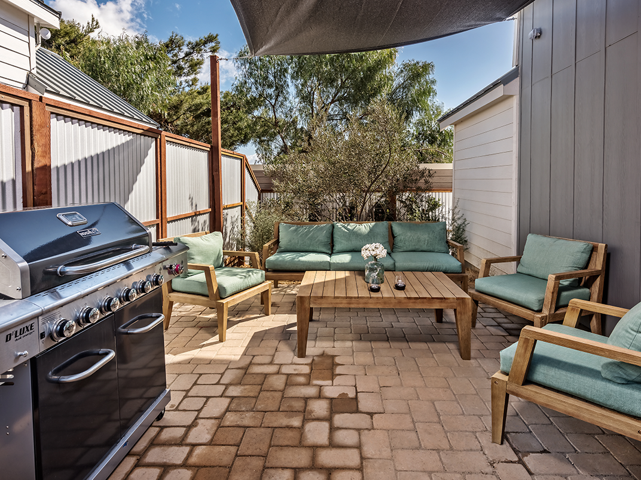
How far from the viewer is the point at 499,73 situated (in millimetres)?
17034

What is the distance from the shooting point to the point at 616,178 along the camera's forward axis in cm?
334

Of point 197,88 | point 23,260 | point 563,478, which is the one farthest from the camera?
point 197,88

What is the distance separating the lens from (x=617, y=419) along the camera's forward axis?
1832 mm

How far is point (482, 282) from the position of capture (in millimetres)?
3930

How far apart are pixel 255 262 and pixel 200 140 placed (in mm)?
11712

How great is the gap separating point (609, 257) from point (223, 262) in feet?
12.3

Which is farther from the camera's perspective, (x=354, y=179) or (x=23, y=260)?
(x=354, y=179)

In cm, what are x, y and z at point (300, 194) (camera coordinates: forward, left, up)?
(684, 33, 75)

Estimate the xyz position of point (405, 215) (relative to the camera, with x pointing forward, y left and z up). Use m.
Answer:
(7.29, -1.49, 0.43)

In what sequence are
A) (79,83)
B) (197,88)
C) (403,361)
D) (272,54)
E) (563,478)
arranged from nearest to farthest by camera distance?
(563,478), (403,361), (272,54), (79,83), (197,88)

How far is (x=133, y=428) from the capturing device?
2.10 metres

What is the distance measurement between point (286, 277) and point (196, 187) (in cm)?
184

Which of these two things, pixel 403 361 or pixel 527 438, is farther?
pixel 403 361

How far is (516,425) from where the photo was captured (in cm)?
236

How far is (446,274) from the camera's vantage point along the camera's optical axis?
4.67 m

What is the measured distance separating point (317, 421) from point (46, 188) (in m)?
2.24

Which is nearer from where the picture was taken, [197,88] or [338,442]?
[338,442]

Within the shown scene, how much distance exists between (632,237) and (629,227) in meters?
0.08

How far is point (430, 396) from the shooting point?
8.90ft

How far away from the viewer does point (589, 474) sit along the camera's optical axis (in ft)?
6.33

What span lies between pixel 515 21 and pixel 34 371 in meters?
6.48

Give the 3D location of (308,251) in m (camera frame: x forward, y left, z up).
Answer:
(5.30, 0.15, -0.15)
